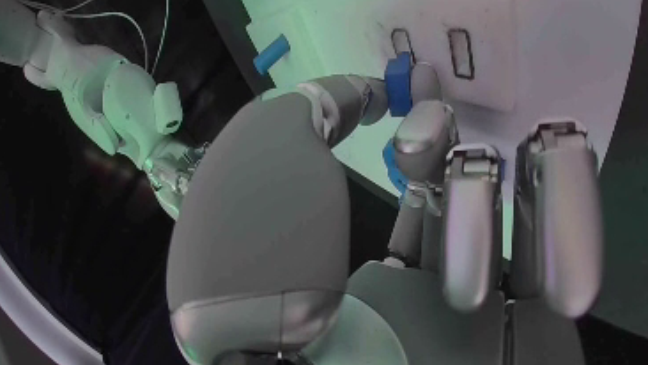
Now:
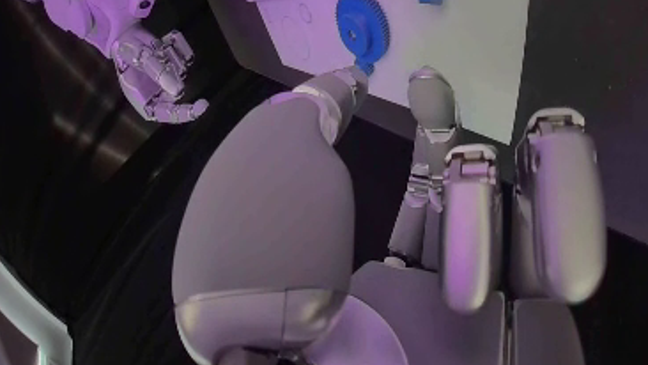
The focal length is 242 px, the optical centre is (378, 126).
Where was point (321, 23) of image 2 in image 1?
[364, 146]
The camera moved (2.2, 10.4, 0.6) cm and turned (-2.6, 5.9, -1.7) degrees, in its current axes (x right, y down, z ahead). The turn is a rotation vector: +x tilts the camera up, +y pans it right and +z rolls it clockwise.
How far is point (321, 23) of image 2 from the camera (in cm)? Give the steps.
In image 1: (364, 146)
Lens distortion: too large to triangulate
Depth ≈ 28.0 cm
